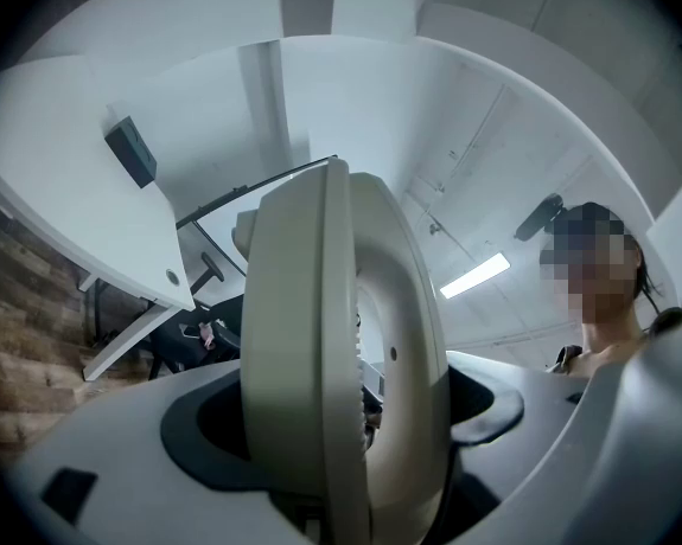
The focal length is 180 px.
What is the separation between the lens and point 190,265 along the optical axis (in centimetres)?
124.4

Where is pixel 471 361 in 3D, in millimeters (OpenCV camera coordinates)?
(59, 42, 65)

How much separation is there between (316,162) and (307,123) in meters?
0.264

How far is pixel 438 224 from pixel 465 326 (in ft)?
7.339

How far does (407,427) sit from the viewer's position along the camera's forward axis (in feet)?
0.219

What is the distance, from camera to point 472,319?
2.756 m

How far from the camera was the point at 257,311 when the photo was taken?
6.5cm

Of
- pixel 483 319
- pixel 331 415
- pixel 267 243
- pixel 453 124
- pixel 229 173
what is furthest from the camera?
pixel 483 319

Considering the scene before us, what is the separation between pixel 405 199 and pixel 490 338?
3.026 metres

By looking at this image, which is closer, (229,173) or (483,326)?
(229,173)

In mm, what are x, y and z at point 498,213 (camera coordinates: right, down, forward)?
(1712, -647, 1488)

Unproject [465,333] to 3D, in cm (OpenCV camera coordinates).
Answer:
(257.3, 129.1, 312.6)

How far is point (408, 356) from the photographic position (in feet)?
0.233

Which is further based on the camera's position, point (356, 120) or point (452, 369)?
point (356, 120)

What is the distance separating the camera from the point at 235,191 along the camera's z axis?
810mm

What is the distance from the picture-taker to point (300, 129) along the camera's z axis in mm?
867

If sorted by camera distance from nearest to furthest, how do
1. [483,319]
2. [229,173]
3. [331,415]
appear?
[331,415] → [229,173] → [483,319]

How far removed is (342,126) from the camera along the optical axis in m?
1.024

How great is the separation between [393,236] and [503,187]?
86.00 inches

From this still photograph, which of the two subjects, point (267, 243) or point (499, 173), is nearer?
point (267, 243)

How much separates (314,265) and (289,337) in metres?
0.028

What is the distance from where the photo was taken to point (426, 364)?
6.4 cm

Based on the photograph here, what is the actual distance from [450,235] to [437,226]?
0.715ft
